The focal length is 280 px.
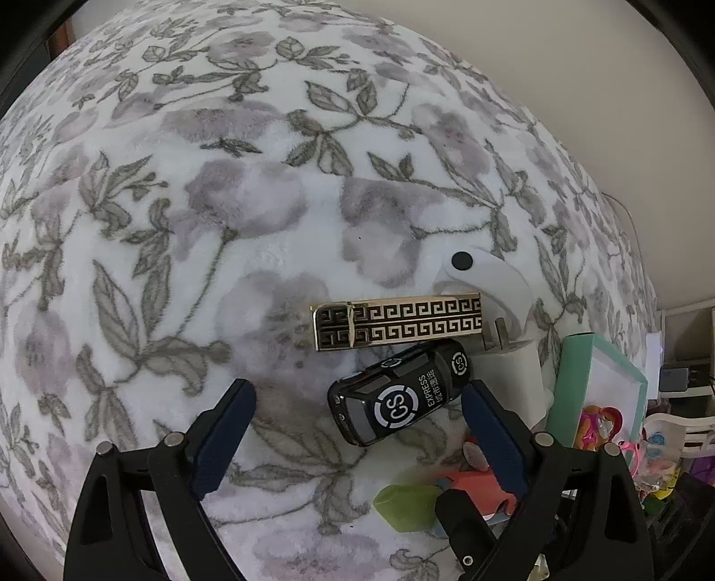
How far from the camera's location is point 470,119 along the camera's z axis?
0.616 ft

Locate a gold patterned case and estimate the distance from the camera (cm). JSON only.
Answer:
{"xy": [397, 326], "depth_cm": 11.9}

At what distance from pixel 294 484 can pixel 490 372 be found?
0.11 metres

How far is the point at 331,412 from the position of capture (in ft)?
0.41

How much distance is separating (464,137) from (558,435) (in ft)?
0.79

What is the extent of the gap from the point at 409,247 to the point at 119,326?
161mm

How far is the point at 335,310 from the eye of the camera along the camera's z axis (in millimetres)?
116

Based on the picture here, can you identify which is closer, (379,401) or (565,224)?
(379,401)

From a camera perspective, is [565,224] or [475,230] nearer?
[475,230]

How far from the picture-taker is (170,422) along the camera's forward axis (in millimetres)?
101

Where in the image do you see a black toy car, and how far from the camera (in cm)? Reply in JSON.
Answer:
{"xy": [397, 398], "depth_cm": 10.6}

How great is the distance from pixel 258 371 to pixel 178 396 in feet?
0.14

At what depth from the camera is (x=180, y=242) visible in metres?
0.12

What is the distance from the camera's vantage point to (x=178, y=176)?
0.12m

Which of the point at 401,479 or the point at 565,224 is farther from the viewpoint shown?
the point at 565,224

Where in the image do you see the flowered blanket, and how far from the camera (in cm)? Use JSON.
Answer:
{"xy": [223, 224], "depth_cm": 12.2}

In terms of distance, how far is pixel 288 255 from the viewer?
12.9 cm

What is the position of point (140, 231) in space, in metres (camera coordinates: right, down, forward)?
(-0.114, -0.040, 0.108)

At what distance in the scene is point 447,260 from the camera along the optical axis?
117 mm

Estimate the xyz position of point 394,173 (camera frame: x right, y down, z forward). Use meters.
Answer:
(0.023, -0.081, 0.153)
